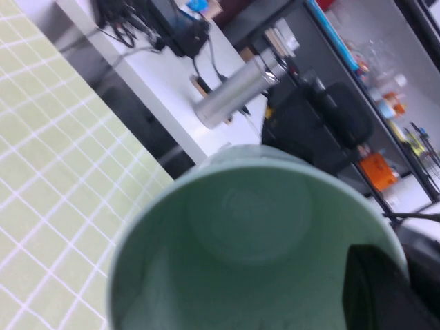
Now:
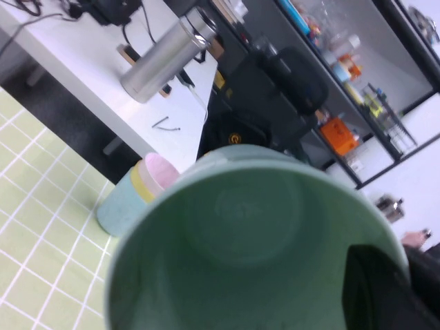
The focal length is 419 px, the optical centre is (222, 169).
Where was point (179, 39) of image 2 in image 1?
[252, 74]
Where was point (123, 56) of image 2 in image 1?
[194, 86]
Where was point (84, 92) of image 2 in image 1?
[167, 116]
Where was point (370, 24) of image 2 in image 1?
[417, 65]
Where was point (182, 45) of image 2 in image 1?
[253, 80]
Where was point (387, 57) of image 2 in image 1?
[432, 98]
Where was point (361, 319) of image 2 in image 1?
on the gripper
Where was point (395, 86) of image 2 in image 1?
[438, 127]
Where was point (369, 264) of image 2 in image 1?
on the gripper
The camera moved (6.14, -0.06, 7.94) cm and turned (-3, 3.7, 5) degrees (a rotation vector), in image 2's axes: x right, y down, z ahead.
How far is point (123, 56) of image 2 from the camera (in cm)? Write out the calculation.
Match in image 1: (194, 86)
Lens distortion: small
Without the rotation = (194, 86) rotated by (3, -3.7, -5) degrees = (158, 66)
Disparity in x = 158 − 123 = 35 px
Pixels from centre = 158 − 222 = -64 px
Depth = (focal length × move right − pixels from centre × move ahead) / disparity = (419 × 6.14 − (-64) × 7.94) / 35 = (2572.66 − (-508.16)) / 35 = 3080.82 / 35 = 88.0 cm
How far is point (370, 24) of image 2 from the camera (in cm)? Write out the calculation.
Match in image 1: (417, 65)
Lens distortion: small
Without the rotation = (417, 65) rotated by (3, -3.7, -5) degrees = (377, 29)
Disparity in x = 377 − 370 = 7 px, too small to triangulate
Depth by eye ≈ 208.9 cm
